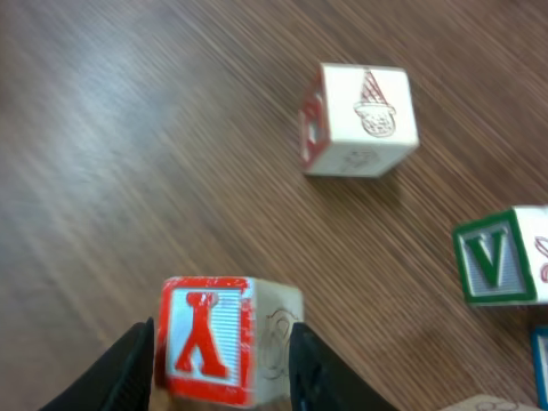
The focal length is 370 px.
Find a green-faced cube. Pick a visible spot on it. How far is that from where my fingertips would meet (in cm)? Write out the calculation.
Where the fingertips would meet: at (220, 340), depth: about 9.5 cm
Green-faced cube: at (523, 249), depth: about 11.3 cm
Ahead = object depth - fingertip depth = 11.3 - 9.5 = 1.8 cm
Right of the fingertips: about 9.4 cm
Down from the fingertips: about -2.1 cm
Total distance = sqrt(ahead^2 + right^2 + down^2) = sqrt(1.8^2 + 9.4^2 + (-2.1)^2) = 9.8 cm
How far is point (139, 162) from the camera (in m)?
0.141
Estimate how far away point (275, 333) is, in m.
0.095
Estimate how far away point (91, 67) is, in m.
0.150
